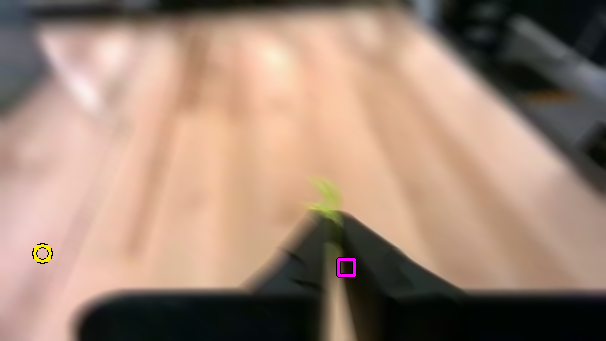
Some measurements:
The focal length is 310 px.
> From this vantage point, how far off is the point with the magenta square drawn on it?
0.087 meters
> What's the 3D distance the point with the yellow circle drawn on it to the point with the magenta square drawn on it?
0.211 meters
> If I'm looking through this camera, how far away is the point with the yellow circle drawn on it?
0.194 meters
